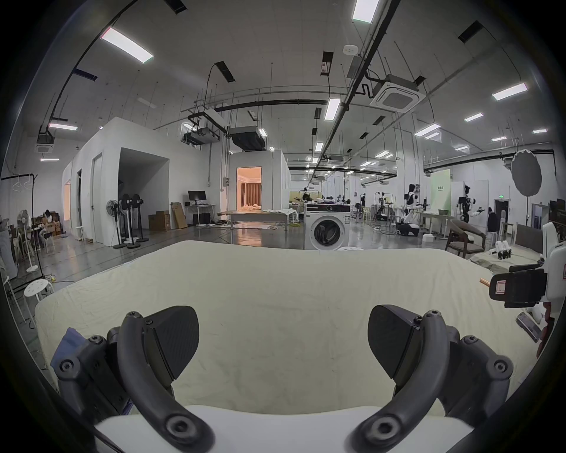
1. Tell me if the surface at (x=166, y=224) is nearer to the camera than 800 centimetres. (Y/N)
Y
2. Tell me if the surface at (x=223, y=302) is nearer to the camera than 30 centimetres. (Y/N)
N
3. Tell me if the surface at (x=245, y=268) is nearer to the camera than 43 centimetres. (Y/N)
N
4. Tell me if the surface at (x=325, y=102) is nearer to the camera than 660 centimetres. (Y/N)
Y
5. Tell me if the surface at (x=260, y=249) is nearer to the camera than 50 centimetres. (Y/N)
N
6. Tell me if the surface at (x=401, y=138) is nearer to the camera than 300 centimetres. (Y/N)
N
